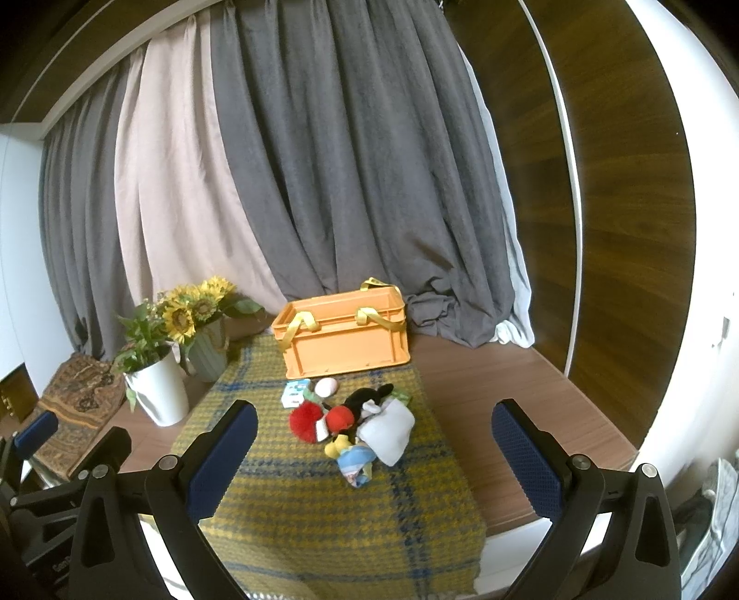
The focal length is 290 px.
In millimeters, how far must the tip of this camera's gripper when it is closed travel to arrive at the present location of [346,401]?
329

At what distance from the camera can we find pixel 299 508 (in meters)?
0.315

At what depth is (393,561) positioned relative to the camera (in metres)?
0.240

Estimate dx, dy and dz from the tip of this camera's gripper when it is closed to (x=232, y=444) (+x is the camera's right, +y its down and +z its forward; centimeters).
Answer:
(-5.0, 0.7, -4.7)

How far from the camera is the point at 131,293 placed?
0.709 meters

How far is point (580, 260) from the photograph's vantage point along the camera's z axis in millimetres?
405

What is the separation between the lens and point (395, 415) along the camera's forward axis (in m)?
0.407

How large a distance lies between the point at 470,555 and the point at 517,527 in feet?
0.216

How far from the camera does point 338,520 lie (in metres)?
0.294

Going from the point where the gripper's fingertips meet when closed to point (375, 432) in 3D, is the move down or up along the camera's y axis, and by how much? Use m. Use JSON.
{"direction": "down", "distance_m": 0.127}

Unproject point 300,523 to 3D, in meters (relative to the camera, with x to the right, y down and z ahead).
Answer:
(-0.096, 0.264, 0.291)

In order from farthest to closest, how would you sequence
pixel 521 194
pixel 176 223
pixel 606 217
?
pixel 176 223, pixel 521 194, pixel 606 217

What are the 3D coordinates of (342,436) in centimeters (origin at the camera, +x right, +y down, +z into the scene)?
(-4.5, 16.7, 37.9)

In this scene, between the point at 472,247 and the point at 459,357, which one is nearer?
the point at 472,247

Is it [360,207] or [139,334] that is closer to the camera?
[139,334]

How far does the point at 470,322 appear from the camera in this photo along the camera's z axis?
2.250 feet

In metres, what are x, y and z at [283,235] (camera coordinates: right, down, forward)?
(-0.237, -0.217, 0.701)

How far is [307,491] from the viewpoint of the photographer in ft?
1.126

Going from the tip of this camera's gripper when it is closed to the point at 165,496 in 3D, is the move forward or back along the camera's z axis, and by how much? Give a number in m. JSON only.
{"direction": "back", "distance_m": 0.082}

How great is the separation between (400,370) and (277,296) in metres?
0.459

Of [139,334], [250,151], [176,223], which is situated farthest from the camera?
[176,223]

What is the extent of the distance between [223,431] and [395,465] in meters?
0.353

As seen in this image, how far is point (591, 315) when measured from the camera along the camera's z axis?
397 mm

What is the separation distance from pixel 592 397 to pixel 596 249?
0.268m

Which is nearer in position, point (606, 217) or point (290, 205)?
point (606, 217)

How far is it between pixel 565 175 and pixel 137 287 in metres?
1.189

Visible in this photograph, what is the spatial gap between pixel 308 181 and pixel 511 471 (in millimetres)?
757
